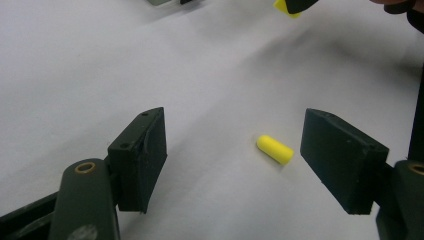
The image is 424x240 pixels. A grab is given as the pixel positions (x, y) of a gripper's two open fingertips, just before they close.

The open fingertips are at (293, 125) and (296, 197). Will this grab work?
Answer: No

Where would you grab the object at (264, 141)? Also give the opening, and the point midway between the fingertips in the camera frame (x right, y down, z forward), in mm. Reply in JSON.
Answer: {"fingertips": [[261, 168], [279, 134]], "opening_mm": 33, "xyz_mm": [42, 22, 155]}

